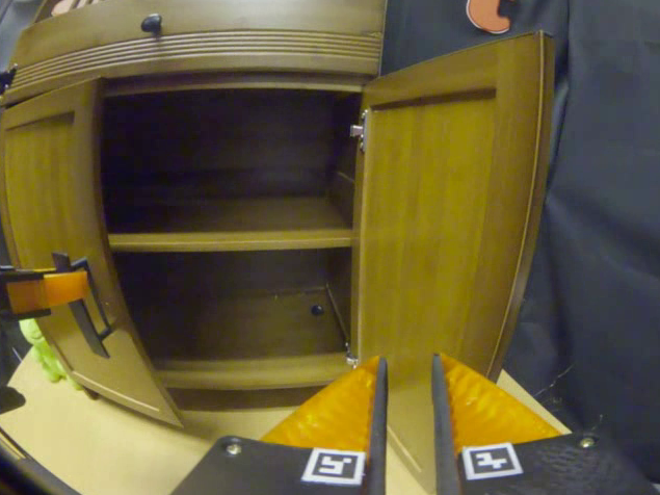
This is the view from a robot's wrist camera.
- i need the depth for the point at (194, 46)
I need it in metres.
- The point at (194, 46) sits about 0.284 metres away.
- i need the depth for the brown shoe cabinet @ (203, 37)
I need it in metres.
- The brown shoe cabinet @ (203, 37) sits about 0.283 metres away.
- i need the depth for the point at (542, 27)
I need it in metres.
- The point at (542, 27) sits about 0.667 metres away.
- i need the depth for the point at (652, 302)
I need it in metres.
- The point at (652, 302) sits about 0.494 metres away.
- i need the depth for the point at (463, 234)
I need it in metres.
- The point at (463, 234) sits about 0.195 metres away.
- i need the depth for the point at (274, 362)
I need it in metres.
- The point at (274, 362) sits about 0.586 metres away.
